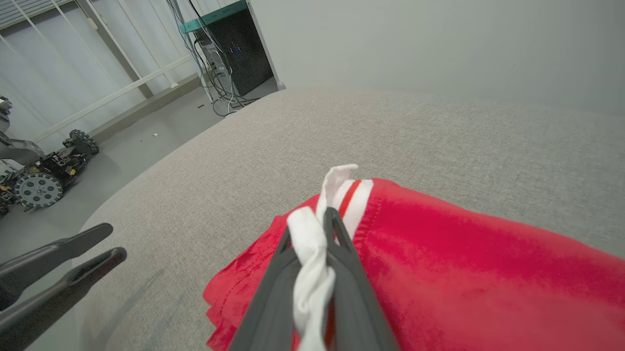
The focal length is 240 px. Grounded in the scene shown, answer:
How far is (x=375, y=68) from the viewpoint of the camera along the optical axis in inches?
24.02

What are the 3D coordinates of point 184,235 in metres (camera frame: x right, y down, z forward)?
(-0.136, 0.066, 0.261)

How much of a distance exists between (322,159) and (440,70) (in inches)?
15.20

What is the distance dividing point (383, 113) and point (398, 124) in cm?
4.5

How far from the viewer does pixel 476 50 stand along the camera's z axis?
440 mm

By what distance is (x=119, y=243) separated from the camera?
0.286m

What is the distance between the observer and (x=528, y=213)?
17.9 cm

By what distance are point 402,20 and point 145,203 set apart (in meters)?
0.585

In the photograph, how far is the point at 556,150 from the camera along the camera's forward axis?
0.229 m

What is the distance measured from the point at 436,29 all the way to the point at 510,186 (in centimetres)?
40.5

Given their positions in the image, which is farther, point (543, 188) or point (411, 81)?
point (411, 81)

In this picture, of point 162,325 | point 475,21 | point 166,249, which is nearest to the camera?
point 162,325

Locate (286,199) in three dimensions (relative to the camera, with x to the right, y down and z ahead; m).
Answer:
(-0.025, 0.026, 0.259)

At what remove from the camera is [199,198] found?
30.4 cm

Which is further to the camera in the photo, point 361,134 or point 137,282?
point 361,134

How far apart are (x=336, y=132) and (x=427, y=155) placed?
5.23 inches

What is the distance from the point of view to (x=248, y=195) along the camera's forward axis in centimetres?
28.1

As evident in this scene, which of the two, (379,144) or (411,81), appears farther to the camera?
(411,81)

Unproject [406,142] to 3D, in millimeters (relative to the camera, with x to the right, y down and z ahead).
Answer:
(115, -39, 289)

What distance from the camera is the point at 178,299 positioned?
203 mm

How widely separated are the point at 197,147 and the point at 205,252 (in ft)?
0.819

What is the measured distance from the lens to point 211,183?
0.323m

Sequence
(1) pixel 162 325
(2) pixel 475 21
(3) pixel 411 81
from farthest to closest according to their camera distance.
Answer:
1. (3) pixel 411 81
2. (2) pixel 475 21
3. (1) pixel 162 325
